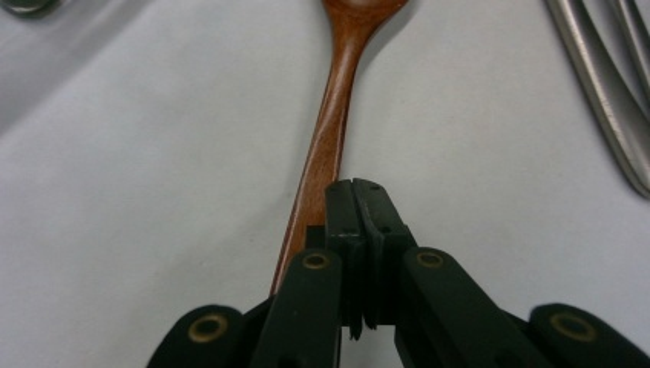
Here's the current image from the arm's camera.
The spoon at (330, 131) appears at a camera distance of 11.5 cm.
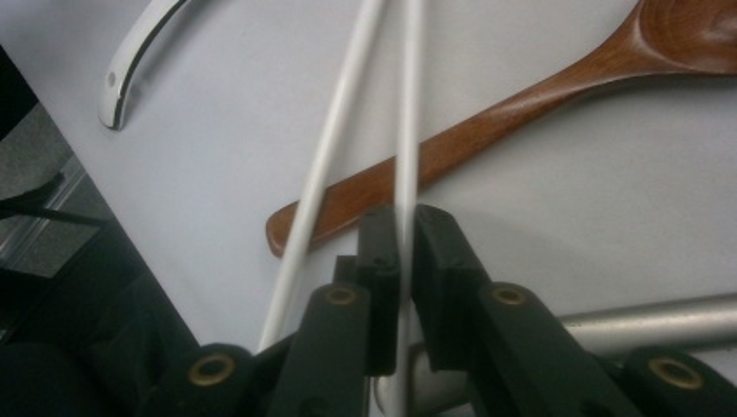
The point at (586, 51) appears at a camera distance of 11.1 cm.
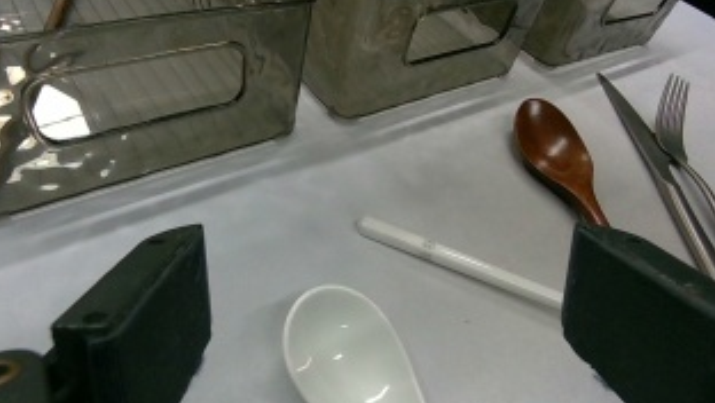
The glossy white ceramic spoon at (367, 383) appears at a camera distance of 17.0 cm.
